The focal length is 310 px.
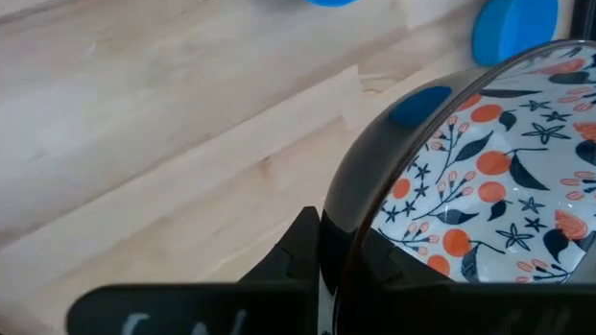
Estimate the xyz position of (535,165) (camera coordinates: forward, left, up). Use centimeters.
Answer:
(12.5, -9.7, 0.1)

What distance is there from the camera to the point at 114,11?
228mm

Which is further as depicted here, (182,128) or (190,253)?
(190,253)

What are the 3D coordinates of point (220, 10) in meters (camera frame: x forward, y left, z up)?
(0.261, 0.066, 0.133)

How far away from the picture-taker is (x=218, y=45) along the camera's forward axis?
0.27 m

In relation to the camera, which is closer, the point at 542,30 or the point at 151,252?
the point at 151,252

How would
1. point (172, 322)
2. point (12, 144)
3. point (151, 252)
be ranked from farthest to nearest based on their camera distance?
point (151, 252) → point (12, 144) → point (172, 322)

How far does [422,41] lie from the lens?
380mm

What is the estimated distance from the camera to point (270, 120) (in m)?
0.32

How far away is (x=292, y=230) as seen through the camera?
8.5cm

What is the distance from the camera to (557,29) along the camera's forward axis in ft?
1.68

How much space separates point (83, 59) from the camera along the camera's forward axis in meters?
0.23

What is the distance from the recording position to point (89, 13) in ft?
0.73

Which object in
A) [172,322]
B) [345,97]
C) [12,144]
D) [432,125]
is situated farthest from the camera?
[345,97]

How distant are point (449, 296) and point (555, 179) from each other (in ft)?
0.41

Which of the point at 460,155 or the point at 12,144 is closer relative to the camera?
the point at 460,155

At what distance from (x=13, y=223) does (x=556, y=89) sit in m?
0.35

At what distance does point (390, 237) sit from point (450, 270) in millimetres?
34

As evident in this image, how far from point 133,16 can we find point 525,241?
0.29 metres

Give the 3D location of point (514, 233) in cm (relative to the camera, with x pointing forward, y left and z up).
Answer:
(13.8, -9.8, -3.0)

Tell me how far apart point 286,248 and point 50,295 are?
12.26 inches

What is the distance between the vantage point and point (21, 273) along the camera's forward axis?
0.26 meters

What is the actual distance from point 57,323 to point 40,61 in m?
0.23
